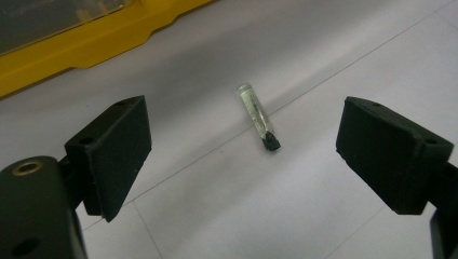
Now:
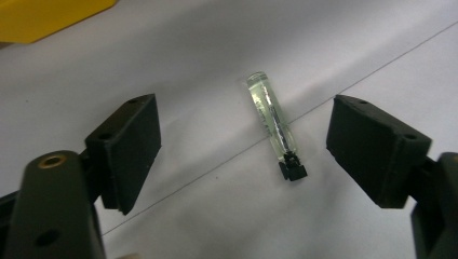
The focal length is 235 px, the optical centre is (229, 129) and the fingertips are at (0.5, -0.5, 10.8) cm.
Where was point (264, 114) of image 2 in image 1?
[251, 111]
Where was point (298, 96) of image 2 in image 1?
[275, 97]
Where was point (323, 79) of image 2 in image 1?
[294, 84]
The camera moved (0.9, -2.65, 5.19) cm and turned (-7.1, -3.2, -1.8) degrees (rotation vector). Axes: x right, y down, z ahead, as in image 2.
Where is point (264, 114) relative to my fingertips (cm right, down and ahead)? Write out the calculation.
Same point in image 1: (251, 111)
Lens distortion: small
Without the rotation = (251, 111) rotated by (7.1, 3.2, 1.8) degrees = (266, 82)
Shift in y = 82 − 114 = -32 px
Pixels from centre = 82 − 129 = -47 px
Depth = (focal length × move down − pixels from centre × move ahead) ÷ shift = (235 × (-2.65) − (-47) × 5.19) ÷ (-32) = (-622.75 − (-243.93)) ÷ (-32) = -378.82 ÷ (-32) = 11.8 cm
Right of the camera = (x − centre x) × depth ÷ focal length = (264 − 229) × 11.8 ÷ 235 = 1.8 cm
Down from the camera = (y − centre y) × depth ÷ focal length = (114 − 129) × 11.8 ÷ 235 = -0.8 cm
Offset = (right, down, depth) − fingertips = (1.8, -0.8, 11.8) − (0.5, -0.5, 10.8) = (1.3, -0.3, 1.0) cm
Would closing now pinch that exact spot? maybe
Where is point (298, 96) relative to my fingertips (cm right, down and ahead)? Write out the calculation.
Same point in image 1: (275, 97)
Lens distortion: small
Without the rotation = (275, 97) rotated by (7.1, 3.2, 1.8) degrees = (292, 68)
Shift in y = 68 − 96 = -28 px
Pixels from centre = 68 − 129 = -61 px
Depth = (focal length × move down − pixels from centre × move ahead) ÷ shift = (235 × (-2.65) − (-61) × 5.19) ÷ (-28) = (-622.75 − (-316.59)) ÷ (-28) = -306.16 ÷ (-28) = 10.9 cm
Right of the camera = (x − centre x) × depth ÷ focal length = (298 − 229) × 10.9 ÷ 235 = 3.2 cm
Down from the camera = (y − centre y) × depth ÷ focal length = (96 − 129) × 10.9 ÷ 235 = -1.5 cm
Offset = (right, down, depth) − fingertips = (3.2, -1.5, 10.9) − (0.5, -0.5, 10.8) = (2.7, -1.0, 0.1) cm
Would closing now pinch that exact spot? maybe
